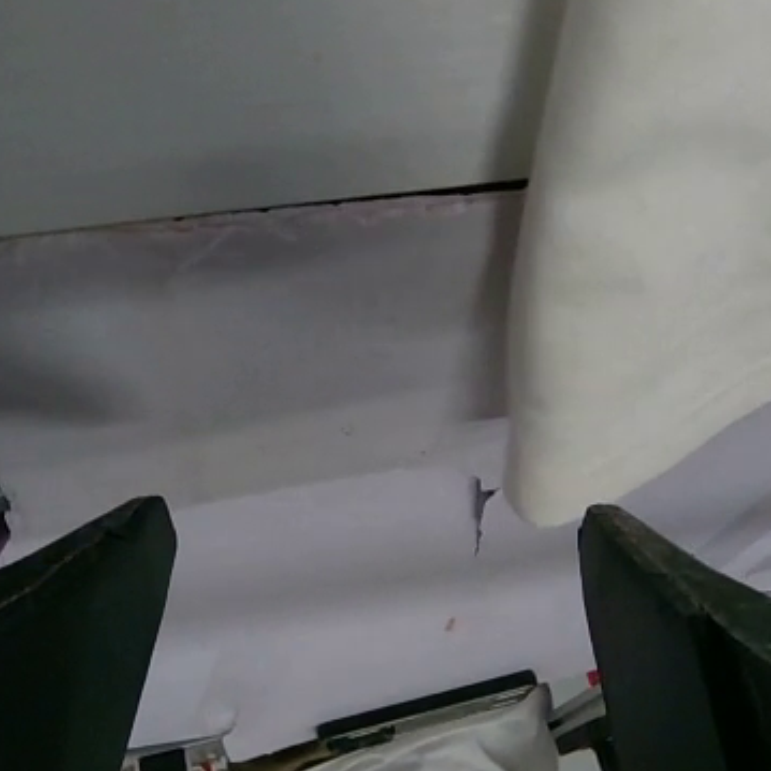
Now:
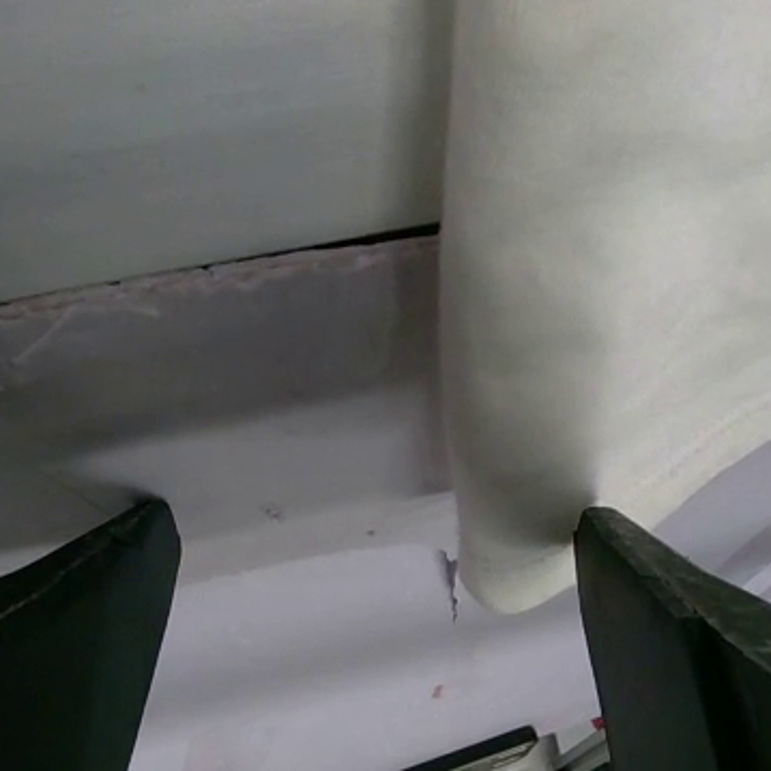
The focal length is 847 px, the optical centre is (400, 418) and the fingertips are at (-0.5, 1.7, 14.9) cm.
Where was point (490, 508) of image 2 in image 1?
[533, 444]
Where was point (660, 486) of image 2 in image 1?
[684, 426]
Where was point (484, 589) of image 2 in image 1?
[524, 502]
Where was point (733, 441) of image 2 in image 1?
[749, 392]
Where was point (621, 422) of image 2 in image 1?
[655, 364]
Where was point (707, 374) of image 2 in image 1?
[731, 328]
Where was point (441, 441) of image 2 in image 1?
[502, 378]
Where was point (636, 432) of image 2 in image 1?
[667, 375]
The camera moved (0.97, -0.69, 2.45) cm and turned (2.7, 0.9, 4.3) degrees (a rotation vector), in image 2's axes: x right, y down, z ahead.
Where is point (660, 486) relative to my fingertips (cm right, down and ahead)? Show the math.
In image 1: (684, 426)
Lens distortion: small
Corrected for the turn = (684, 426) rotated by (-2.7, -0.9, -4.3) degrees = (671, 445)
Parallax in y = 445 − 486 = -41 px
Pixels from centre = 445 − 418 = 27 px
Depth = (focal length × move down − pixels from centre × move ahead) ÷ parallax = (847 × (-0.69) − 27 × 2.45) ÷ (-41) = (-584.43 − 66.15) ÷ (-41) = -650.58 ÷ (-41) = 15.9 cm
Right of the camera = (x − centre x) × depth ÷ focal length = (660 − 400) × 15.9 ÷ 847 = 4.9 cm
Down from the camera = (y − centre y) × depth ÷ focal length = (486 − 418) × 15.9 ÷ 847 = 1.3 cm
Offset = (right, down, depth) − fingertips = (4.9, 1.3, 15.9) − (-0.5, 1.7, 14.9) = (5.4, -0.4, 1.0) cm
Would the fingertips close on that exact spot? no
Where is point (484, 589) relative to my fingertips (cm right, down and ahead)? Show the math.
In image 1: (524, 502)
Lens distortion: small
Corrected for the turn = (524, 502) rotated by (-2.7, -0.9, -4.3) degrees = (519, 533)
Parallax in y = 533 − 589 = -56 px
Pixels from centre = 533 − 418 = 115 px
Depth = (focal length × move down − pixels from centre × move ahead) ÷ parallax = (847 × (-0.69) − 115 × 2.45) ÷ (-56) = (-584.43 − 281.75) ÷ (-56) = -866.18 ÷ (-56) = 15.5 cm
Right of the camera = (x − centre x) × depth ÷ focal length = (484 − 400) × 15.5 ÷ 847 = 1.5 cm
Down from the camera = (y − centre y) × depth ÷ focal length = (589 − 418) × 15.5 ÷ 847 = 3.1 cm
Offset = (right, down, depth) − fingertips = (1.5, 3.1, 15.5) − (-0.5, 1.7, 14.9) = (2.0, 1.4, 0.6) cm
Would the fingertips close on that exact spot? maybe
